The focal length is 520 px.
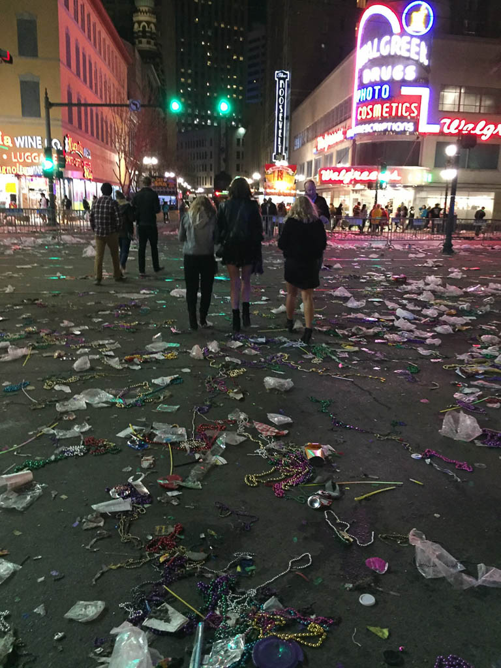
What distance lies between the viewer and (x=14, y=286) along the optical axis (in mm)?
10273

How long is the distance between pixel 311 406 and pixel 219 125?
14.9m

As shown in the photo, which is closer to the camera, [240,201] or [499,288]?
[240,201]

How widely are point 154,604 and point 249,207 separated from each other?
5343mm

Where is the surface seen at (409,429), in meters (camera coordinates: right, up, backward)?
(1.28, -0.77, -4.18)

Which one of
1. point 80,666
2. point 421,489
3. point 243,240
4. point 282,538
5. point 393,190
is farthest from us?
point 393,190

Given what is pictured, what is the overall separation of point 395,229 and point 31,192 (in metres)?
25.1

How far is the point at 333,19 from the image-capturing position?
6438 centimetres

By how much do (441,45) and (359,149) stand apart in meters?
9.30

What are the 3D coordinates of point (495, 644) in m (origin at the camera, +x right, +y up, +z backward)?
(1.00, -1.27, -2.12)

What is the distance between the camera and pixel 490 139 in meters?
38.8

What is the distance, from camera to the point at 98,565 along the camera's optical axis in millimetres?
2547

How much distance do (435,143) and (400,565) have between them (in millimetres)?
41271

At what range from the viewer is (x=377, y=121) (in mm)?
37938

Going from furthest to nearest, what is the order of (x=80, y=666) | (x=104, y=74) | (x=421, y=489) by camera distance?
(x=104, y=74)
(x=421, y=489)
(x=80, y=666)

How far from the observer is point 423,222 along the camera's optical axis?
96.8ft

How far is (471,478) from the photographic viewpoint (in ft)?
11.3

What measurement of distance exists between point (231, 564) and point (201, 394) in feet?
7.68

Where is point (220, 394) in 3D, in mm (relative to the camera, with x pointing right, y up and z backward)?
(-276, -562, -4816)

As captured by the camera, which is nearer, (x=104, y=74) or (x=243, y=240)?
(x=243, y=240)

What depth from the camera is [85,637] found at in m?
2.13

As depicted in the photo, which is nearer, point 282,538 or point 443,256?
point 282,538

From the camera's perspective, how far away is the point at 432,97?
1524 inches
